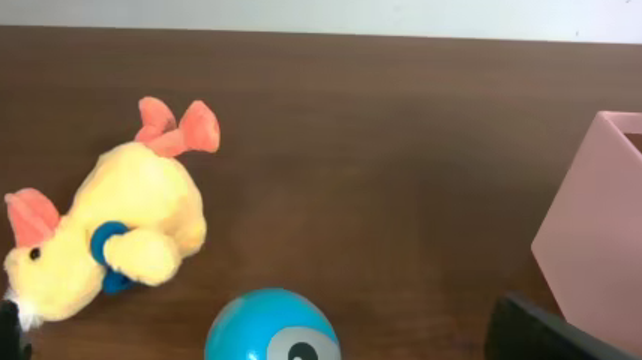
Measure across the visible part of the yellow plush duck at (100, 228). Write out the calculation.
Physical span ≈ 13.3 cm
Opposite edges: (7, 294), (218, 145)
Span in pixels = √((218 - 7)² + (294 - 145)²) = 258 px
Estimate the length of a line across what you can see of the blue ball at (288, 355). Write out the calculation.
Physical span ≈ 5.4 cm
Opposite edges: (206, 355), (339, 355)
Span in pixels = 339 - 206 = 133 px
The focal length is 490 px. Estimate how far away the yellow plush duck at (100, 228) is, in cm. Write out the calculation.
Depth = focal length × physical span / span in pixels = 490 × 13.3 / 258 = 25.3 cm
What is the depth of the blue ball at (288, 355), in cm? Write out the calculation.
Depth = focal length × physical span / span in pixels = 490 × 5.4 / 133 = 19.9 cm
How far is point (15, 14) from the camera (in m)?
0.603
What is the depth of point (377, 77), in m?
0.505
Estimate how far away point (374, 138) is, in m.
0.411
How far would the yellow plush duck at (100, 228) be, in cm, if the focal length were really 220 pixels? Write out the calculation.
Depth = focal length × physical span / span in pixels = 220 × 13.3 / 258 = 11.3 cm
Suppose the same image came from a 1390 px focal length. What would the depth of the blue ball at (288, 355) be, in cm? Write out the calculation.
Depth = focal length × physical span / span in pixels = 1390 × 5.4 / 133 = 56.4 cm
